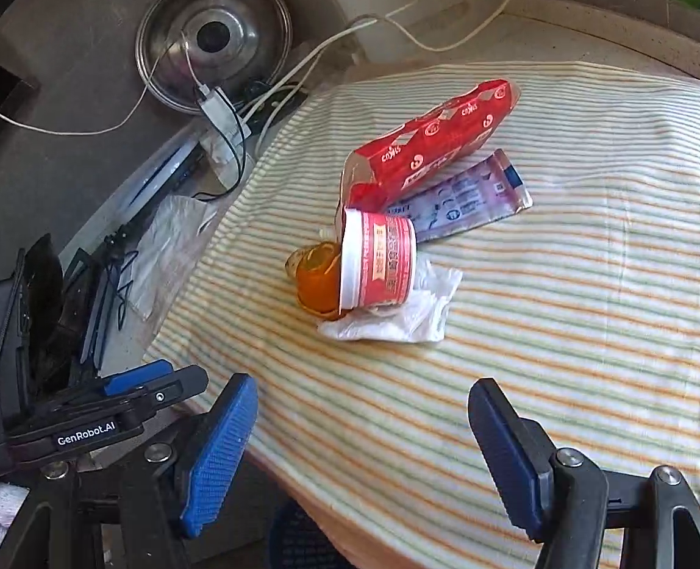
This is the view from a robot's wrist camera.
Q1. does pixel (541, 345) sit closer to the lens than pixel (274, 32) does
(Y/N)
A1. Y

Q2. Okay, how far behind pixel (322, 130) does pixel (225, 542) sit, in meters? Leave out the unit.
A2. 0.45

Q3. How much distance separates the camera from the white tissue at (405, 314), in meters? Leave out the unit. Don't guess: give "not visible" if it isn't shown.
A3. 0.23

Q4. am i right that pixel (536, 196) is further from camera than the red paper cup
(Y/N)
Don't guess: give "not visible" if it isn't shown.
A4. Y

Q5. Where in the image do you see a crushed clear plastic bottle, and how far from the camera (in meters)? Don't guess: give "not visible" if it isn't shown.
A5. not visible

Q6. Point to the red crinkled bag. Don't guess: give "not visible" if it isn't shown.
A6. (435, 130)

Q7. Locate the glossy purple wrapper and estimate the distance from the camera (meters). Don't guess: give "not visible" if it isn't shown.
A7. (471, 197), 0.28 m

